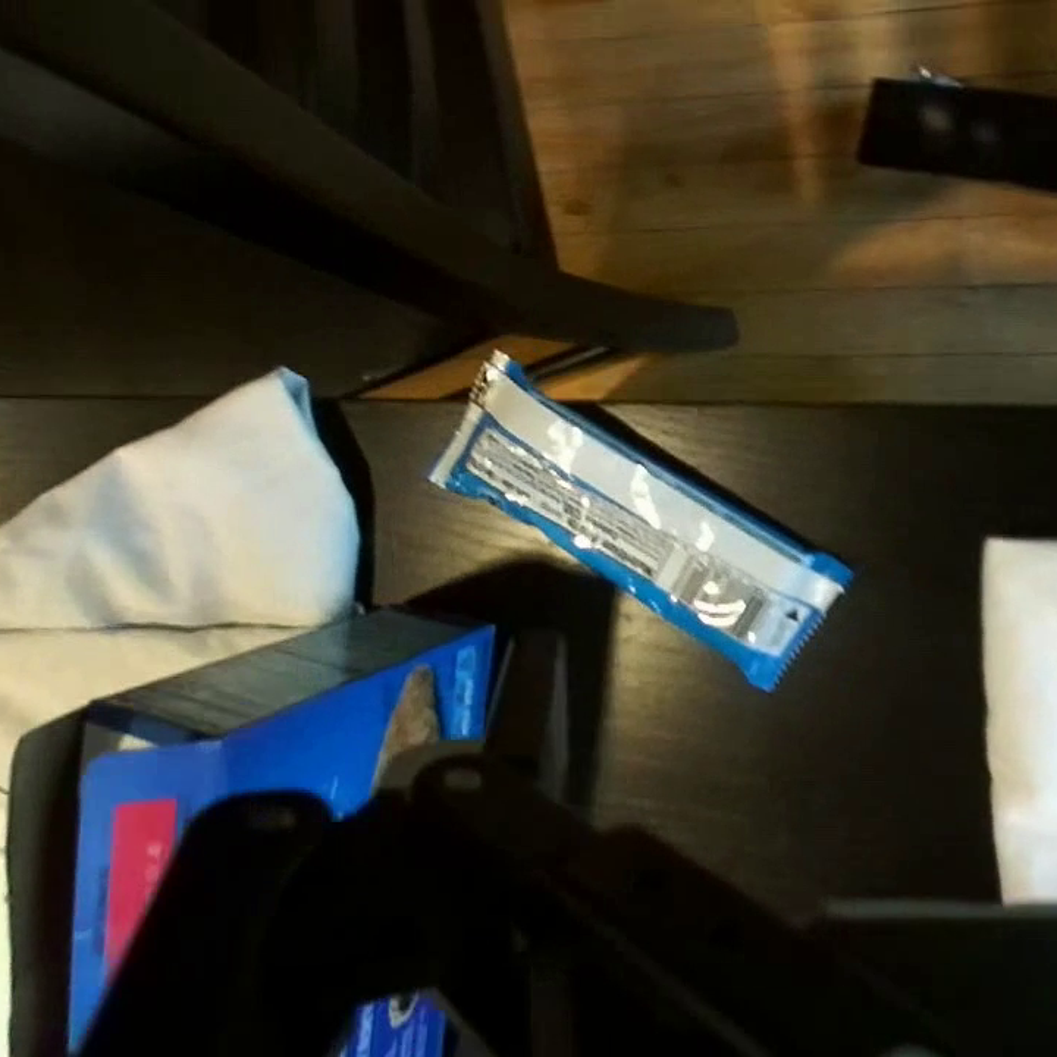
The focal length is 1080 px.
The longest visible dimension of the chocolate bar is 0.143 meters.
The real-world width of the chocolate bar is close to 0.047 meters.
